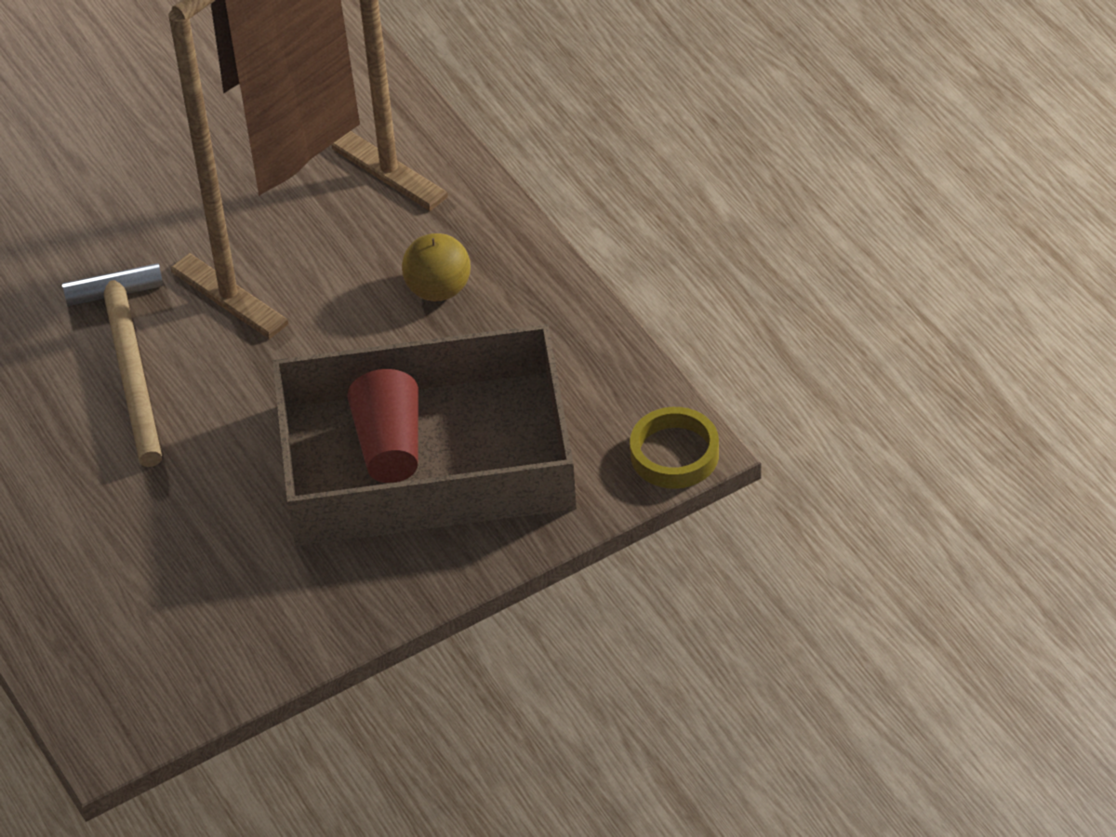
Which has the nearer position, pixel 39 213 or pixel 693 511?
pixel 693 511

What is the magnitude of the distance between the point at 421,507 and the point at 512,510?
98mm

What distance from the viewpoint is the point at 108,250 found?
375.4 centimetres

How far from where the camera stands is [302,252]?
3738 mm

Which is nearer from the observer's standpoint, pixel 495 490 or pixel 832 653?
pixel 495 490

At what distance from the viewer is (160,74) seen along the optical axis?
3942 millimetres

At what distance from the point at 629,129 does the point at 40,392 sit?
4.596 feet

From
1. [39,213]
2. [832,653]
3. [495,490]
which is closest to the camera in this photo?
[495,490]

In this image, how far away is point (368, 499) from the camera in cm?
341.6

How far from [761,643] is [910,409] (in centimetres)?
44.0

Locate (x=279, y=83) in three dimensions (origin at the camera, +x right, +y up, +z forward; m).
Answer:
(-0.300, 0.361, 3.531)

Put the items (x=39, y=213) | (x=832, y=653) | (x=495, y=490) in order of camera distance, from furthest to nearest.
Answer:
(x=832, y=653) → (x=39, y=213) → (x=495, y=490)

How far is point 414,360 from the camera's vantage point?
11.654 ft

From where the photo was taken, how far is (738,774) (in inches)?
158.71

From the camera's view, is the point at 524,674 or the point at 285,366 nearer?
the point at 285,366

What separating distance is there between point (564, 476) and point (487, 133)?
4.735ft

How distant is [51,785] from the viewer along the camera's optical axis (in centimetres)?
406.8

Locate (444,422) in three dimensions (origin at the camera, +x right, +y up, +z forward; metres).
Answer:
(-0.124, -0.005, 3.556)

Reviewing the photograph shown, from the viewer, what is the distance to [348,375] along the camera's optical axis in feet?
11.667

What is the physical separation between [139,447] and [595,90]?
149.3 centimetres

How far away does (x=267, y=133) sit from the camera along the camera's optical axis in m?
3.561

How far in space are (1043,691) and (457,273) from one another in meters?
0.988

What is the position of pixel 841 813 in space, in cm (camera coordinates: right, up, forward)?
(34.5, -48.0, 398.7)
